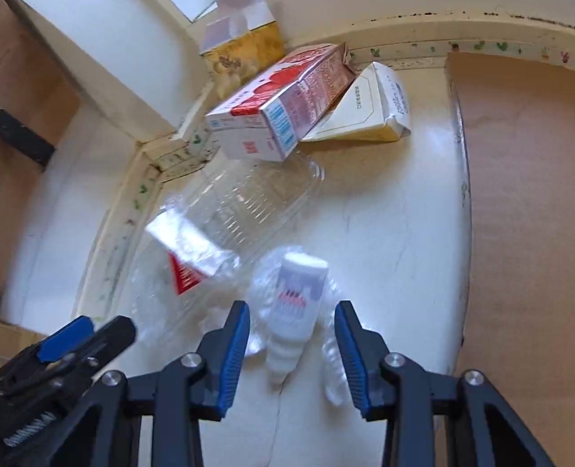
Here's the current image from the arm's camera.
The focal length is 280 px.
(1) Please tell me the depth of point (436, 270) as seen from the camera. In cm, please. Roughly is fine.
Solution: 13cm, roughly.
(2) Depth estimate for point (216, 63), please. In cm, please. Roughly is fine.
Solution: 16cm from the camera.
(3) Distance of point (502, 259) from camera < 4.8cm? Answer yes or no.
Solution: No
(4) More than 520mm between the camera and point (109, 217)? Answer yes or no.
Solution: No
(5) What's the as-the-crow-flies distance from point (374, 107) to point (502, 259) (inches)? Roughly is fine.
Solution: About 4in, straight-line.
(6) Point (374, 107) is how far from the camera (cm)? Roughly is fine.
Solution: Looks like 15cm.
